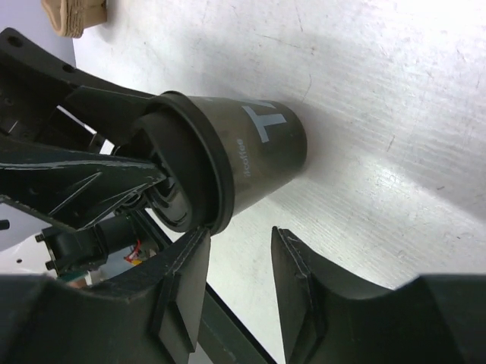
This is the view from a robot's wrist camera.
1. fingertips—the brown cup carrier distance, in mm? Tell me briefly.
Looks like 376 mm.
